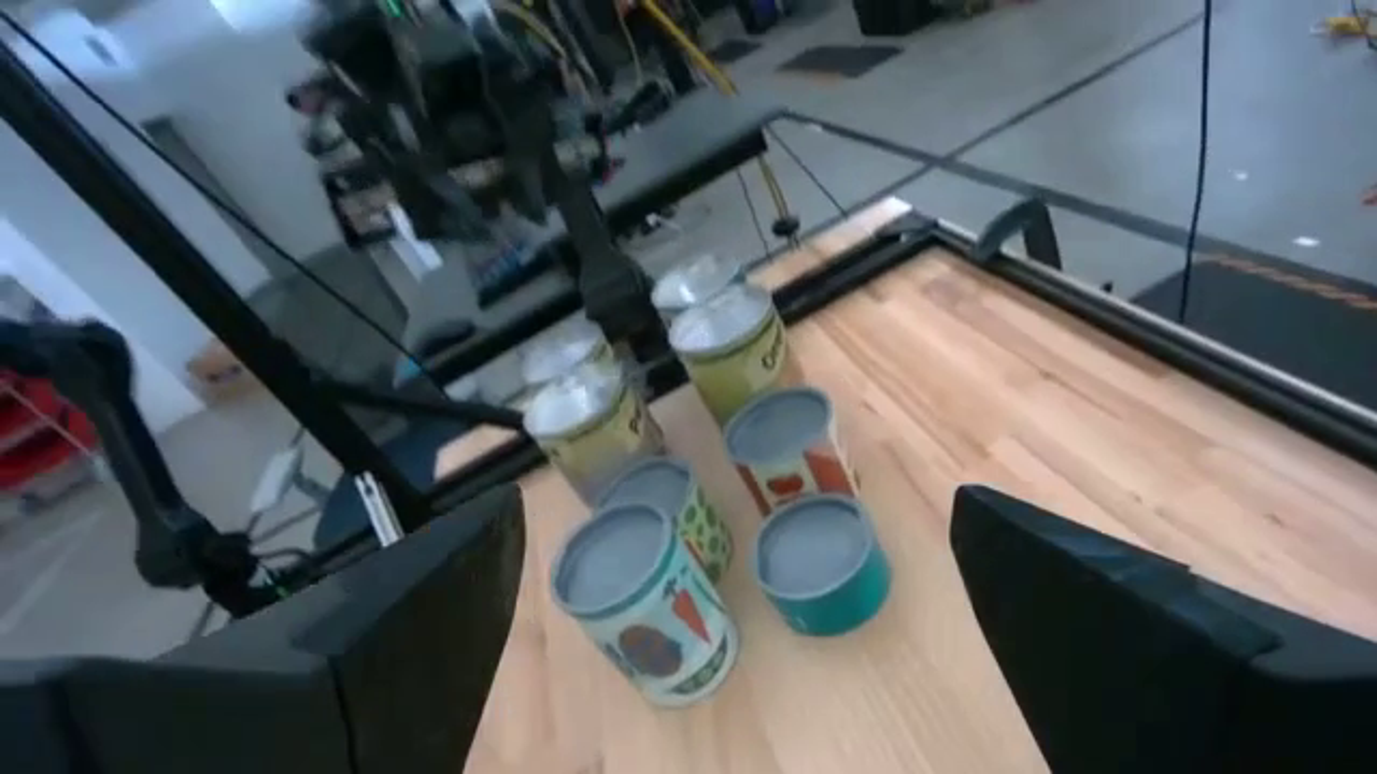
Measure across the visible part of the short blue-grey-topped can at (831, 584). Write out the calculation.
Actual size ≈ 7.0 cm
Opposite edges: (791, 503), (853, 628)
Size in the image = sqrt((853 - 791)^2 + (628 - 503)^2) = 140 px
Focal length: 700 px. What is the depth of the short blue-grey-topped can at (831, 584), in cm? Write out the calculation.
Depth = focal length * actual size / size in the image = 700 * 7.0 / 140 = 35.0 cm
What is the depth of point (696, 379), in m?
0.42
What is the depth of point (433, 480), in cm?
93.2
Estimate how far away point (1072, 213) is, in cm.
231.6
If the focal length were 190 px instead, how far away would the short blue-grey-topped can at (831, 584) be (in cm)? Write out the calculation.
Depth = focal length * actual size / size in the image = 190 * 7.0 / 140 = 9.5 cm
